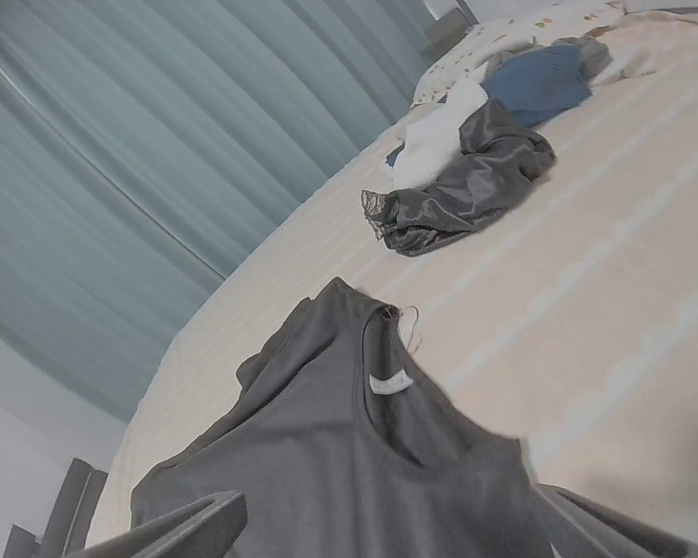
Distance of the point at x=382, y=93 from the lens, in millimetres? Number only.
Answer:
1459
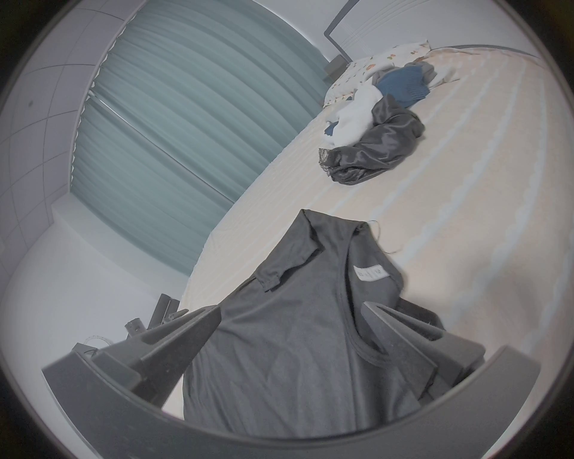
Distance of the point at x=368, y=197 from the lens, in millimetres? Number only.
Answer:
231
